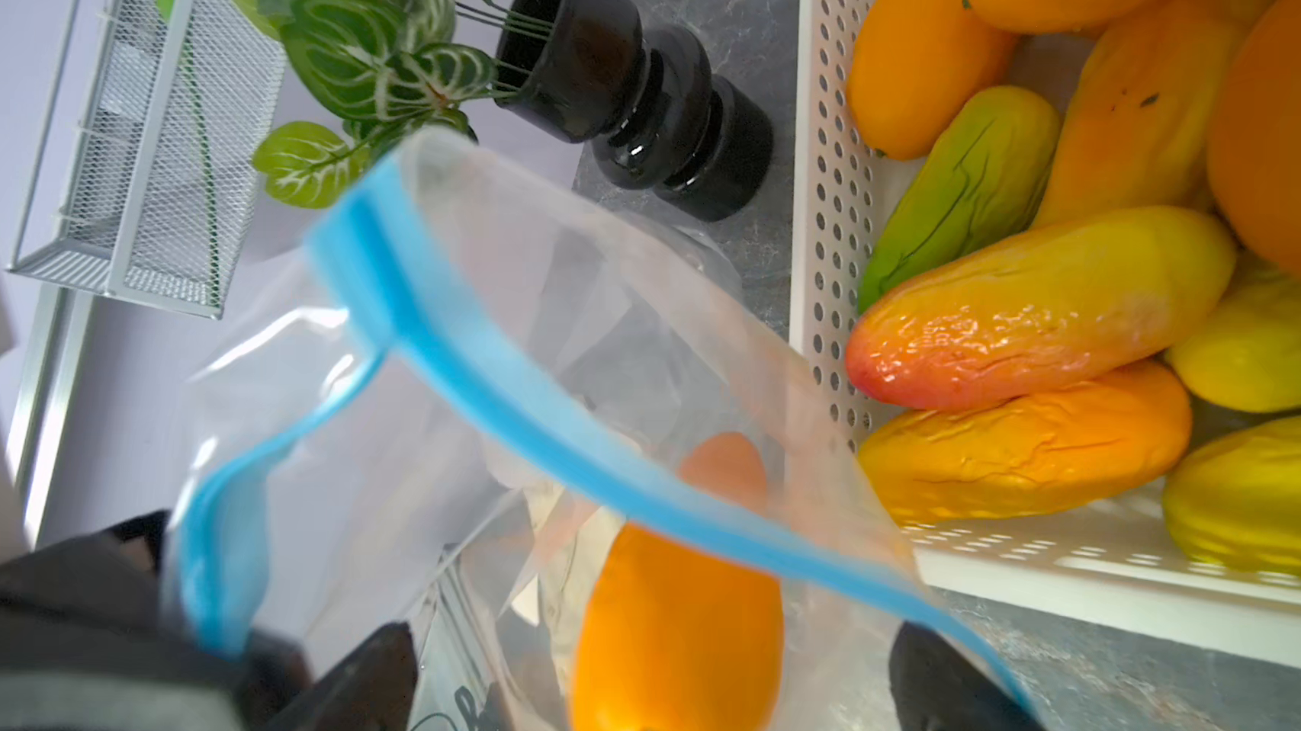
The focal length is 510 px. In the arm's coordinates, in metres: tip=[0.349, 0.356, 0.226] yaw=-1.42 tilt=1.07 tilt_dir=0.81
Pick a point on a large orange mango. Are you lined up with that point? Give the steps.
Large orange mango: at (1084, 293)
Where the gripper would land, going straight down: (959, 601)
Error right in the image ≈ 0.060 m
Error up in the image ≈ 0.089 m
Image right, in the arm's axes = (cos(yaw), sin(yaw)) = (cos(-1.42), sin(-1.42)) = (0.150, -0.989)
Image up, in the arm's axes = (-sin(yaw), cos(yaw)) = (0.989, 0.150)
Move = error right × image right + error up × image up = 0.060 × (0.150, -0.989) + 0.089 × (0.989, 0.150) = (0.097, -0.046) m
Target = tip + move = (0.349, 0.356) + (0.097, -0.046) = (0.446, 0.310) m
Distance to move = √(0.097² + (-0.046)²) = 0.107 m
Lined up (within 0.02 m)? 0.107 ≥ 0.02, so no
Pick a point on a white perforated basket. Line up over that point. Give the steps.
White perforated basket: at (1216, 608)
Where the gripper would land, going straight down: (959, 601)
Error right in the image ≈ 0.070 m
Error up in the image ≈ 0.006 m
Image right, in the arm's axes = (cos(yaw), sin(yaw)) = (cos(-1.42), sin(-1.42)) = (0.150, -0.989)
Image up, in the arm's axes = (-sin(yaw), cos(yaw)) = (0.989, 0.150)
Move = error right × image right + error up × image up = 0.070 × (0.150, -0.989) + 0.006 × (0.989, 0.150) = (0.016, -0.068) m
Target = tip + move = (0.349, 0.356) + (0.016, -0.068) = (0.365, 0.288) m
Distance to move = √(0.016² + (-0.068)²) = 0.070 m
Lined up already (within 0.02 m)? 0.070 ≥ 0.02, so no
